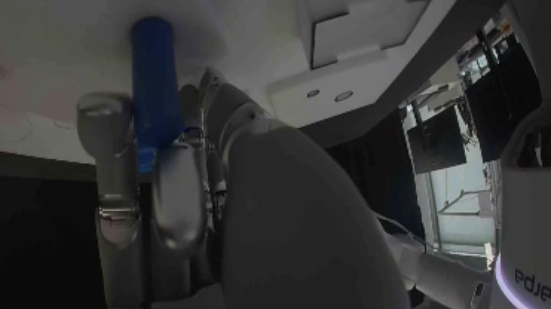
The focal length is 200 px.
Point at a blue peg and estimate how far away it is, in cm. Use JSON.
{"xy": [152, 80], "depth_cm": 5.9}
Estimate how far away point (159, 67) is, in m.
0.060
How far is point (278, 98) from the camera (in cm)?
18.3
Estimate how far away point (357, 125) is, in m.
0.438
